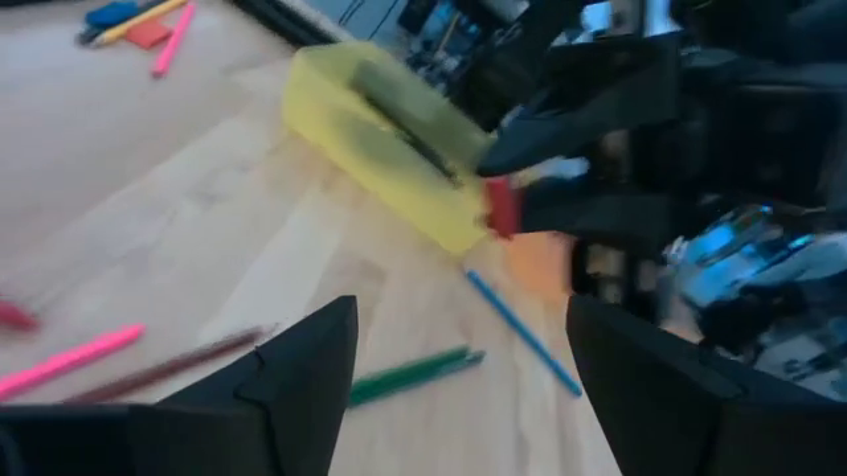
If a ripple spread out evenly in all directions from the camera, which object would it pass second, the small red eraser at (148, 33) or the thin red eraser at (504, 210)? the small red eraser
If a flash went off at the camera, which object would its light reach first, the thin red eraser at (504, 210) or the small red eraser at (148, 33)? the thin red eraser
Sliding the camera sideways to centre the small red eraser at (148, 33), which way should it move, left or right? left
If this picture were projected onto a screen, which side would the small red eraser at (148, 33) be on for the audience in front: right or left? left
